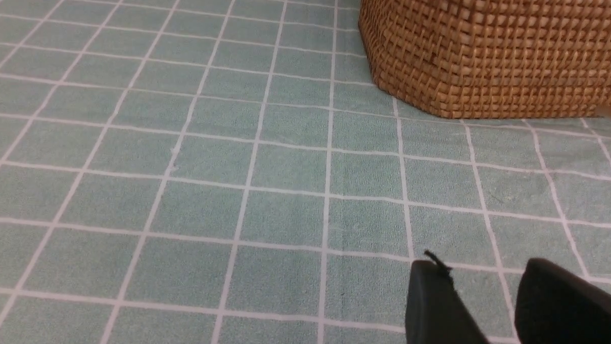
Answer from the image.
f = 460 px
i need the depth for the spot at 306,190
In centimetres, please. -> It's roughly 27.6 cm from the lens.
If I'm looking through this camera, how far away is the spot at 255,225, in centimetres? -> About 25.5 cm from the camera.
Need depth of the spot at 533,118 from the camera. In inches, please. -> Approximately 13.7 in.
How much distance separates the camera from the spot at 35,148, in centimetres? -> Approximately 28.1 cm.
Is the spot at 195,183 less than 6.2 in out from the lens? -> No.
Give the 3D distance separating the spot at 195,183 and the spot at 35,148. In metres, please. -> Just about 0.102 m.
